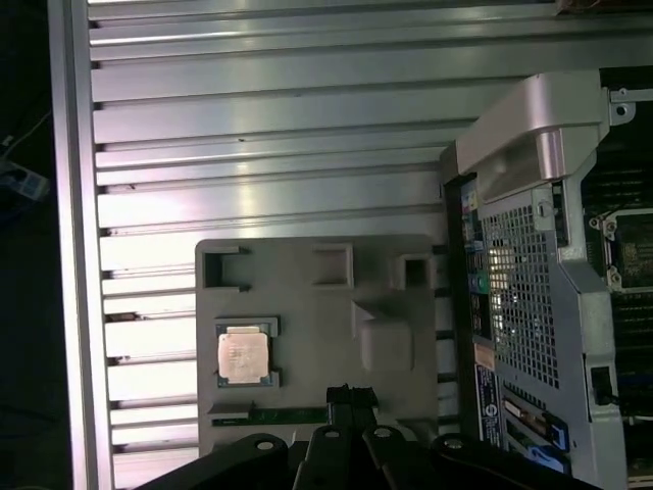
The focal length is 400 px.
From the viewpoint of this photo, the spot at (46, 454) is 1156mm away.
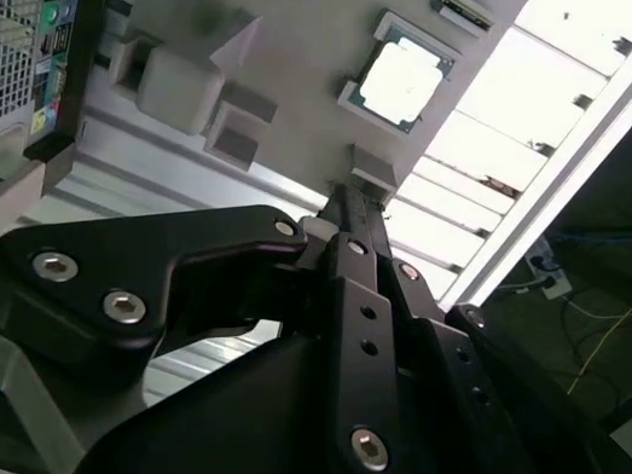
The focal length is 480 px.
From the viewpoint of this photo, the spot at (395, 4) is 296mm away.
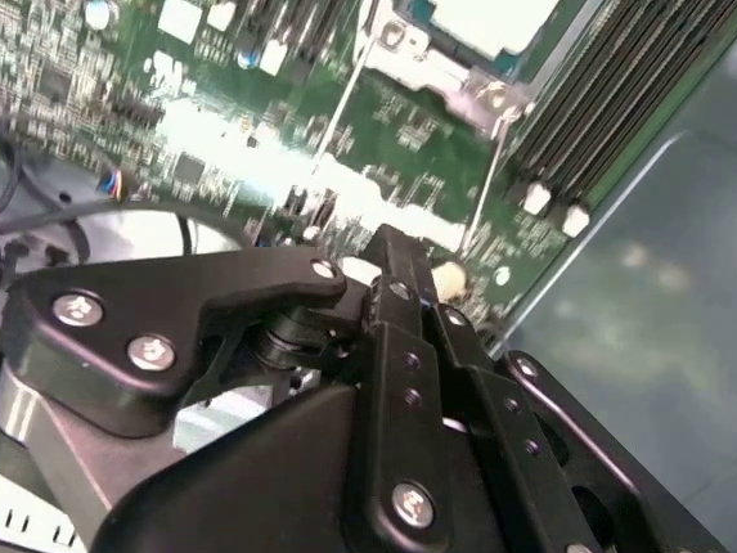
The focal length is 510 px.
From the viewpoint of this photo, the spot at (319, 319) is 108mm away.
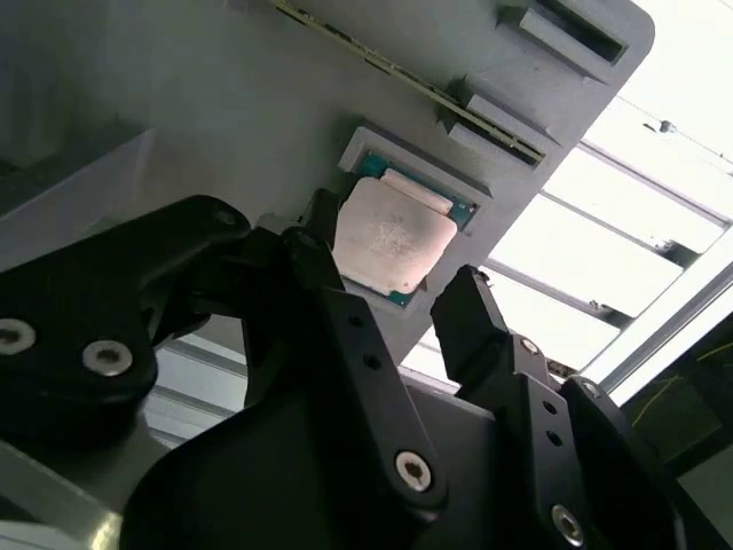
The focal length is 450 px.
From the viewpoint of this photo, the spot at (96, 254) is 76mm away.
